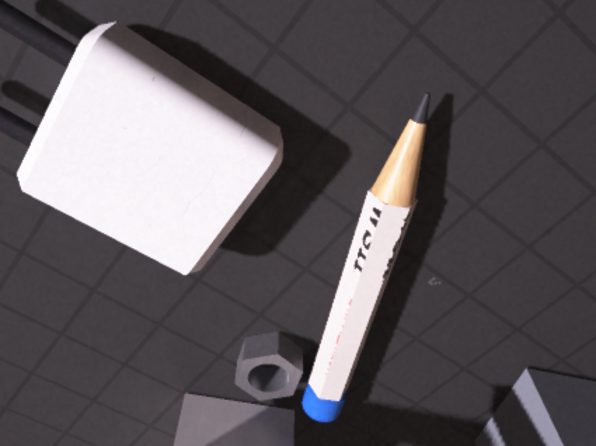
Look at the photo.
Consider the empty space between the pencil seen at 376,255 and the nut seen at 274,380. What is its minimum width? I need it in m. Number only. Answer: 0.003
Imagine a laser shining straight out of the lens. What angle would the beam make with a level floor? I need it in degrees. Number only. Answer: 58
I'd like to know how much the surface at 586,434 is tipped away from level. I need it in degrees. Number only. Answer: 90
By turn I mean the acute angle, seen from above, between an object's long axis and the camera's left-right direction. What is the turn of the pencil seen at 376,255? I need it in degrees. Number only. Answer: 79
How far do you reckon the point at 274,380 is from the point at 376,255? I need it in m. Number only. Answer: 0.052
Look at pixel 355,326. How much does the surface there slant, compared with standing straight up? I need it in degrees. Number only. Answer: 90
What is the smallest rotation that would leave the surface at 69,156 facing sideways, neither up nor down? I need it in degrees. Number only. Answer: 90
